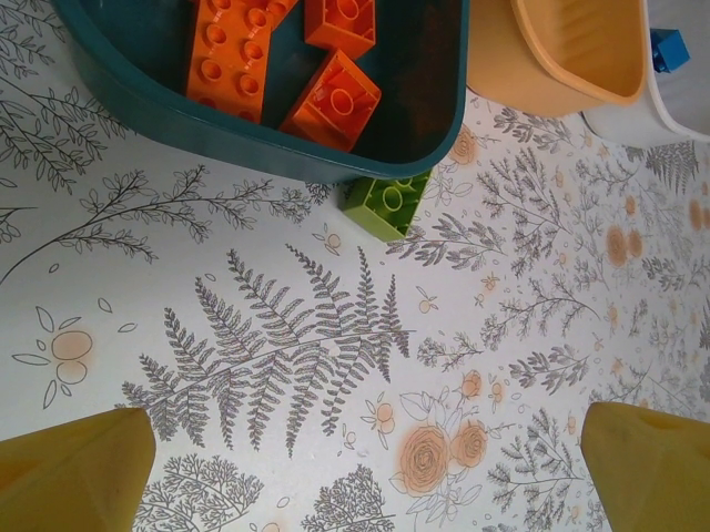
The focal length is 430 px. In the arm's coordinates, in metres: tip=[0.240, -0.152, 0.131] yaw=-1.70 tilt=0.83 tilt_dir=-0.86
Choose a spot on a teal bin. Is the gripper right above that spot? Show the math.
Teal bin: pixel (131, 44)
Spot straight below the gripper: (208, 374)
Offset right in the image ≈ -0.038 m
Offset up in the image ≈ 0.138 m
Image right, in the arm's axes = (cos(yaw), sin(yaw)) = (cos(-1.70), sin(-1.70)) = (-0.129, -0.992)
Image up, in the arm's axes = (-sin(yaw), cos(yaw)) = (0.992, -0.129)
Move = offset right × image right + offset up × image up = -0.038 × (-0.129, -0.992) + 0.138 × (0.992, -0.129) = (0.142, 0.020) m
New position = tip + move = (0.240, -0.152) + (0.142, 0.020) = (0.382, -0.132) m
Distance to move = √(0.142² + 0.020²) = 0.143 m
Lined up (within 0.02 m)? 0.143 ≥ 0.02, so no
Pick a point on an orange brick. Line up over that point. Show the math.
Orange brick: pixel (331, 113)
Spot straight below the gripper: (208, 374)
Offset right in the image ≈ 0.047 m
Offset up in the image ≈ 0.122 m
Image right, in the arm's axes = (cos(yaw), sin(yaw)) = (cos(-1.70), sin(-1.70)) = (-0.129, -0.992)
Image up, in the arm's axes = (-sin(yaw), cos(yaw)) = (0.992, -0.129)
Move = offset right × image right + offset up × image up = 0.047 × (-0.129, -0.992) + 0.122 × (0.992, -0.129) = (0.115, -0.062) m
New position = tip + move = (0.240, -0.152) + (0.115, -0.062) = (0.355, -0.214) m
Distance to move = √(0.115² + (-0.062)²) = 0.131 m
Lined up already (within 0.02 m)? 0.131 ≥ 0.02, so no
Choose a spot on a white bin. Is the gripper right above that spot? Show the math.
White bin: pixel (641, 121)
Spot straight below the gripper: (208, 374)
Offset right in the image ≈ 0.330 m
Offset up in the image ≈ 0.183 m
Image right, in the arm's axes = (cos(yaw), sin(yaw)) = (cos(-1.70), sin(-1.70)) = (-0.129, -0.992)
Image up, in the arm's axes = (-sin(yaw), cos(yaw)) = (0.992, -0.129)
Move = offset right × image right + offset up × image up = 0.330 × (-0.129, -0.992) + 0.183 × (0.992, -0.129) = (0.139, -0.351) m
New position = tip + move = (0.240, -0.152) + (0.139, -0.351) = (0.379, -0.503) m
Distance to move = √(0.139² + (-0.351)²) = 0.378 m
Lined up (within 0.02 m)? 0.378 ≥ 0.02, so no
